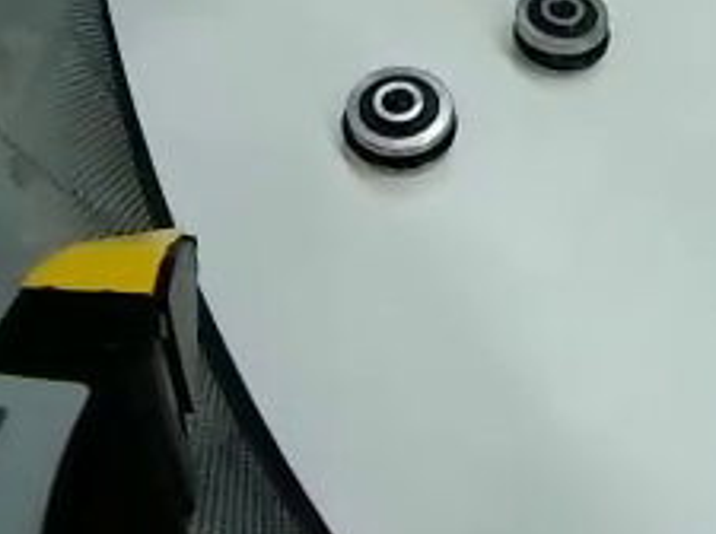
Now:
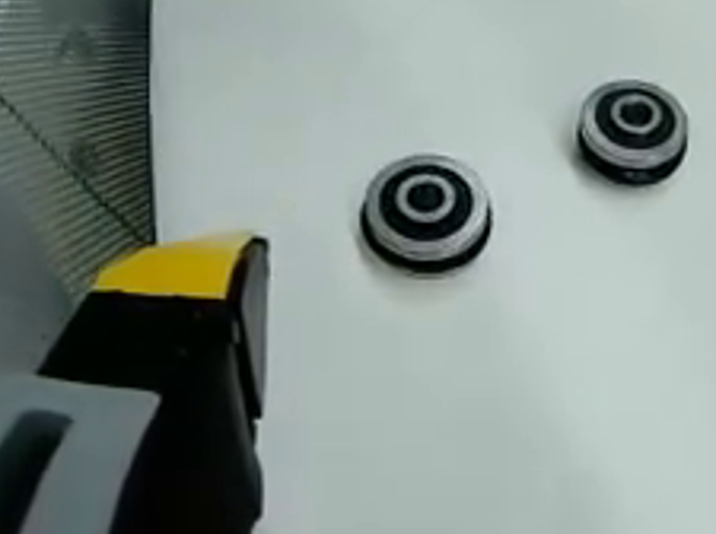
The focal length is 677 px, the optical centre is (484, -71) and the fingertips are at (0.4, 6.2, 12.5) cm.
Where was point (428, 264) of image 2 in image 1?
[408, 159]
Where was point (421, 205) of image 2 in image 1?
[395, 108]
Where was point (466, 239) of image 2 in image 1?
[437, 135]
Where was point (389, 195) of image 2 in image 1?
[367, 103]
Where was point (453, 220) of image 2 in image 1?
[423, 119]
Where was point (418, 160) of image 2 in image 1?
[387, 71]
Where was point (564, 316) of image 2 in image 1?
[531, 188]
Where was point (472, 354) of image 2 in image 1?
[453, 245]
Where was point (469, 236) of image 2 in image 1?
[439, 132]
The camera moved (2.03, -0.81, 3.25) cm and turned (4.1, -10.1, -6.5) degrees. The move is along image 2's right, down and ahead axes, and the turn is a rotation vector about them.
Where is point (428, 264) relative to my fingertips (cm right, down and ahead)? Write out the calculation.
In image 1: (408, 159)
Lens distortion: large, but it mostly cancels out here
Corrected for the turn = (408, 159) rotated by (-4.1, 10.1, 6.5) degrees = (498, 209)
Shift in x = 498 − 428 = 70 px
Pixels from centre = 498 − 484 = 14 px
Depth = (focal length × move right − pixels from centre × move ahead) ÷ shift = (677 × 2.03 − 14 × 3.25) ÷ 70 = (1374.31 − 45.5) ÷ 70 = 1328.81 ÷ 70 = 19.0 cm
Right of the camera ≈ -1.7 cm
Down from the camera ≈ 10.4 cm
From the fingertips = (right, down, depth) − fingertips = (-1.7, 10.4, 19.0) − (0.4, 6.2, 12.5) = (-2.1, 4.2, 6.5) cm
Between the fingers? no
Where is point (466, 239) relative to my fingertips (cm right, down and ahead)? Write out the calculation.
In image 1: (437, 135)
Lens distortion: large, but it mostly cancels out here
Corrected for the turn = (437, 135) rotated by (-4.1, 10.1, 6.5) degrees = (530, 189)
Shift in x = 530 − 466 = 64 px
Pixels from centre = 530 − 484 = 46 px
Depth = (focal length × move right − pixels from centre × move ahead) ÷ shift = (677 × 2.03 − 46 × 3.25) ÷ 64 = (1374.31 − 149.5) ÷ 64 = 1224.81 ÷ 64 = 19.1 cm
Right of the camera ≈ -0.6 cm
Down from the camera ≈ 9.5 cm
From the fingertips = (right, down, depth) − fingertips = (-0.6, 9.5, 19.1) − (0.4, 6.2, 12.5) = (-1.0, 3.3, 6.6) cm
Between the fingers? no
